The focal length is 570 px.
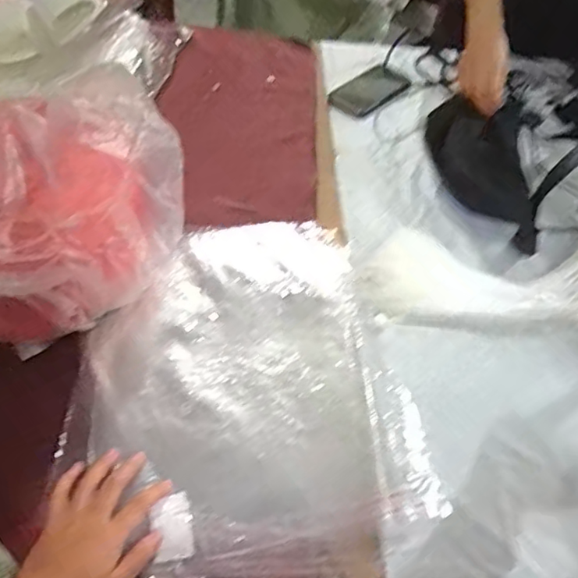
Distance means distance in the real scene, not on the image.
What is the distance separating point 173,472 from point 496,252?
51.2 centimetres

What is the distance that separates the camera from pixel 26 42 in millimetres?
893

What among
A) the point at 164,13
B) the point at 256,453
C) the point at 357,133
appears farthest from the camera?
the point at 164,13

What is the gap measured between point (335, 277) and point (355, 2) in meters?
0.866

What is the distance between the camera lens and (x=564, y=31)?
3.355 feet

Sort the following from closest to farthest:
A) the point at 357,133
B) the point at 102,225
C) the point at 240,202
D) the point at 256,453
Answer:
the point at 102,225, the point at 256,453, the point at 240,202, the point at 357,133

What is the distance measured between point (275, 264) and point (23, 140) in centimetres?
31.4

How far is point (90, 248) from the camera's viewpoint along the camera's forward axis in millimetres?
510

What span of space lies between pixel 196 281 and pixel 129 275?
0.409 ft

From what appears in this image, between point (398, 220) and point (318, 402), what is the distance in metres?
0.307

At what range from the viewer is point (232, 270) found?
68.5 cm

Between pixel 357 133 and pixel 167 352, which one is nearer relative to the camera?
pixel 167 352

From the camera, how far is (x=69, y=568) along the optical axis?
448mm

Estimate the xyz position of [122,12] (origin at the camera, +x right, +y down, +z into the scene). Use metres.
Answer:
(-0.272, -0.449, 0.918)

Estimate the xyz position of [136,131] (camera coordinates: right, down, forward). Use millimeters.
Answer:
(-149, -155, 552)

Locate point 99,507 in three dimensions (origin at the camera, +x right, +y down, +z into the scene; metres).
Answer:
(-0.166, 0.191, 0.484)

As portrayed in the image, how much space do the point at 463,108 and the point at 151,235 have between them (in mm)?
547

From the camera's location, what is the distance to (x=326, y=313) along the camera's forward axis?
26.64 inches

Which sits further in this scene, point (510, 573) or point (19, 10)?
point (19, 10)

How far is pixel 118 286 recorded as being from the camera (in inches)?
21.78

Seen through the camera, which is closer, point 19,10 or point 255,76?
point 19,10

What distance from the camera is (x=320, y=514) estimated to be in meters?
0.538

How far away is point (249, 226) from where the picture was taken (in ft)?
2.445
